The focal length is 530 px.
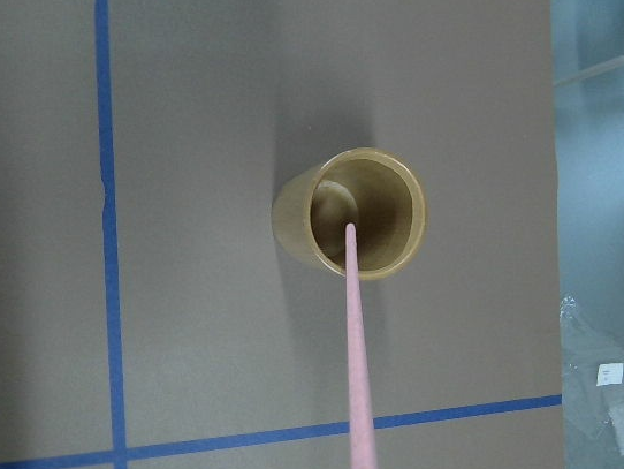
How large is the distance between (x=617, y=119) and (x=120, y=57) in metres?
1.547

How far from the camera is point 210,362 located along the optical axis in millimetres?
433

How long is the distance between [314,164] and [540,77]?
0.235 metres

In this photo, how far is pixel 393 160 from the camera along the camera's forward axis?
0.350 m

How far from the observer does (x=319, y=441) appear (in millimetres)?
453

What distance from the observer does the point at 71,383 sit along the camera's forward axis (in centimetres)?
41.1

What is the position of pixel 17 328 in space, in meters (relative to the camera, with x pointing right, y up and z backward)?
(-0.221, -0.071, -0.403)

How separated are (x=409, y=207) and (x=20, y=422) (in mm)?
331

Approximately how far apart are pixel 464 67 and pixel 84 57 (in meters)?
0.321

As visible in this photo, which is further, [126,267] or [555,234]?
[555,234]

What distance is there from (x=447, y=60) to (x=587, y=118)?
1.256 metres

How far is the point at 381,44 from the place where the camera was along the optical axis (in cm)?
46.6

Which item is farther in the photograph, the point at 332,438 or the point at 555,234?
the point at 555,234

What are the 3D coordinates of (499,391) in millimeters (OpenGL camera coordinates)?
(174, -145, -489)

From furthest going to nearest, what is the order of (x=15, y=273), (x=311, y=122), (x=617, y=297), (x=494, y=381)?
(x=617, y=297), (x=494, y=381), (x=311, y=122), (x=15, y=273)

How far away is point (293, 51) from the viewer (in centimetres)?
44.9

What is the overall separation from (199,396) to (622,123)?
1.566 m

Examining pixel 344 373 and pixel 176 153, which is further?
pixel 344 373

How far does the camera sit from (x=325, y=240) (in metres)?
0.451

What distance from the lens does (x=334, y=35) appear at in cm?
45.7

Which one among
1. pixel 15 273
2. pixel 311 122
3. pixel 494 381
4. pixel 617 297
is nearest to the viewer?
pixel 15 273

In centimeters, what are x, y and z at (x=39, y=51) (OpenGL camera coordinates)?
(-20.6, 13.8, -40.8)

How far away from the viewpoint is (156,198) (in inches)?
16.74
